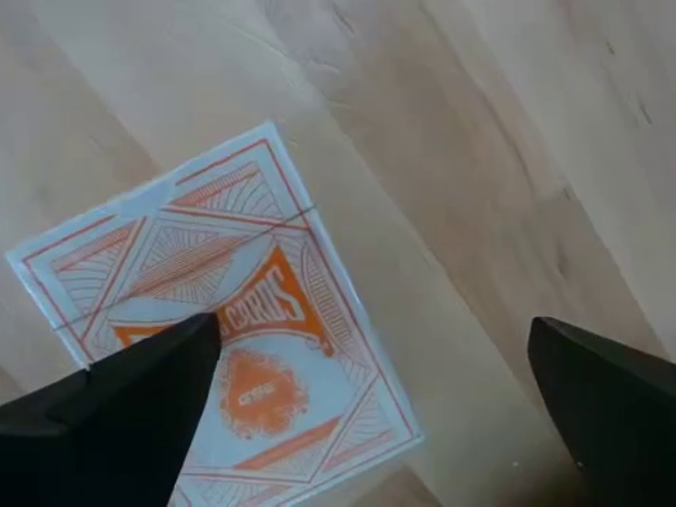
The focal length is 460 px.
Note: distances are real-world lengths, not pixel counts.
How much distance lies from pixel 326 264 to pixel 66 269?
0.065 metres

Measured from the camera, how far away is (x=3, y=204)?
10.8cm

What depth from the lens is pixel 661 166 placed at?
0.128 metres

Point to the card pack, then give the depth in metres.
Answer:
[262,392], 0.127 metres

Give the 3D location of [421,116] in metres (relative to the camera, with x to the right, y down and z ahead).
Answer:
(0.021, -0.035, 0.117)

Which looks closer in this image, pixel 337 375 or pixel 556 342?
pixel 556 342

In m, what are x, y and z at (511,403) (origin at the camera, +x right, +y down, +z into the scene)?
(0.053, 0.046, 0.139)

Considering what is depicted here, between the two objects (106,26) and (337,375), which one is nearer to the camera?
(106,26)

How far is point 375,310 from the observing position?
0.127 metres

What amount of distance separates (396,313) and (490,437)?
0.171 feet

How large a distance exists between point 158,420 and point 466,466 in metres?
0.102

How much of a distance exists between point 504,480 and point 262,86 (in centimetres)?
13.8

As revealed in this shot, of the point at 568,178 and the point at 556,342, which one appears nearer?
the point at 556,342

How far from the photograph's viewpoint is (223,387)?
0.126m

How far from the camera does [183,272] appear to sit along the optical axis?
117mm

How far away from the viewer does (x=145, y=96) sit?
0.351ft

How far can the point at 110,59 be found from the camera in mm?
104

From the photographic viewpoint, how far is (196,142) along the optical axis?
0.363ft
